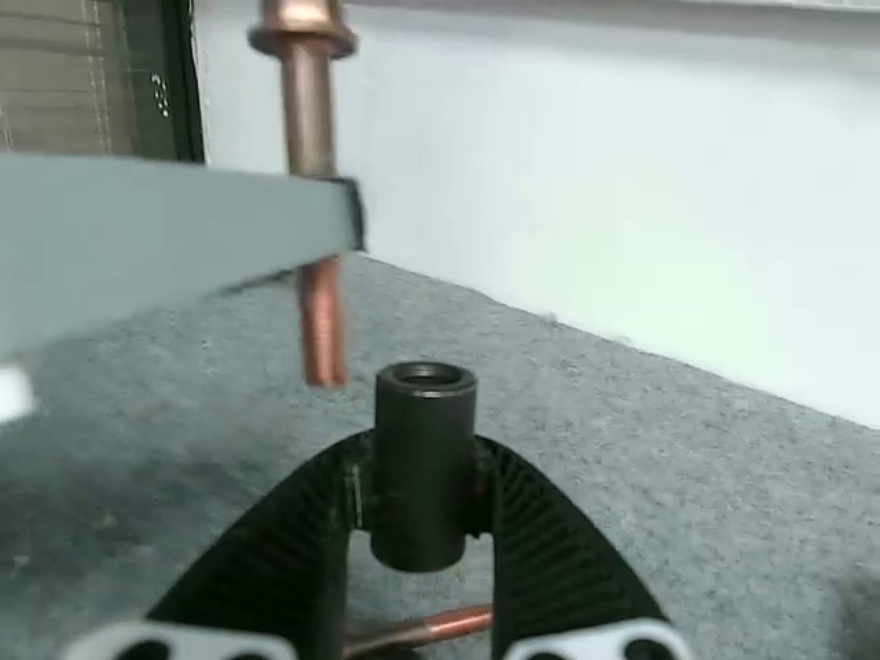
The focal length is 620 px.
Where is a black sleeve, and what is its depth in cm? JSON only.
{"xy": [425, 414], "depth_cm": 10.9}
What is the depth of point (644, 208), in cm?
44.1
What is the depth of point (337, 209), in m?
0.124
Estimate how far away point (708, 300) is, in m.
0.438
